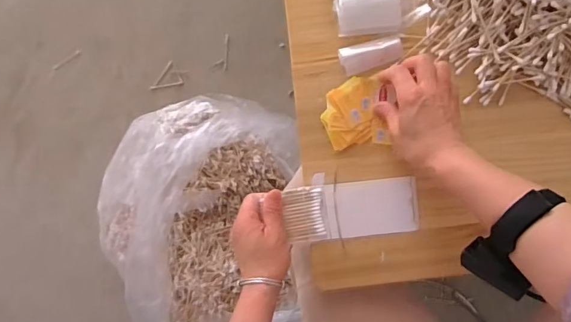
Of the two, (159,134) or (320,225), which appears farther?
(159,134)

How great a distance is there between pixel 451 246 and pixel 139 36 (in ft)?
2.754

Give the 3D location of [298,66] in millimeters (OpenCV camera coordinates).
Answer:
(18, -101, 498)

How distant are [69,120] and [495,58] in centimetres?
87.2

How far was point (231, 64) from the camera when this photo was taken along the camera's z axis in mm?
977

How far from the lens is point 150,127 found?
898mm

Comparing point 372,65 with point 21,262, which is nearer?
point 372,65

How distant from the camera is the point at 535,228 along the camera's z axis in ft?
1.063

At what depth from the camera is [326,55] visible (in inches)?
19.60

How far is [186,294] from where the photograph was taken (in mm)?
851

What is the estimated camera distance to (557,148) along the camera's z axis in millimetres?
453

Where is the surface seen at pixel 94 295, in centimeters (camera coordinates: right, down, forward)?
(-42.9, 31.4, 105.2)

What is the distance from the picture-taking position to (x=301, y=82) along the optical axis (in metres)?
0.497

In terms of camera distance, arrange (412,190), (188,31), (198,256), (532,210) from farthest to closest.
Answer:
(188,31) → (198,256) → (412,190) → (532,210)

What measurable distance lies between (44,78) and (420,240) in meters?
0.883

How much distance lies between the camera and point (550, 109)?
0.453m

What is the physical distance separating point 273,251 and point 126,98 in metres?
0.653

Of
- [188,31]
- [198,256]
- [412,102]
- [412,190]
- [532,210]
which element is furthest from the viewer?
[188,31]

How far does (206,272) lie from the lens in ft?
2.777

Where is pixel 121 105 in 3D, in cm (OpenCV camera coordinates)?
(-32.9, -10.8, 98.2)

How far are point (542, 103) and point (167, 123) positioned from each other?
25.89 inches

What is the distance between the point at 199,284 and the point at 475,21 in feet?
2.150

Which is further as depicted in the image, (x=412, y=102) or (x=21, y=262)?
(x=21, y=262)
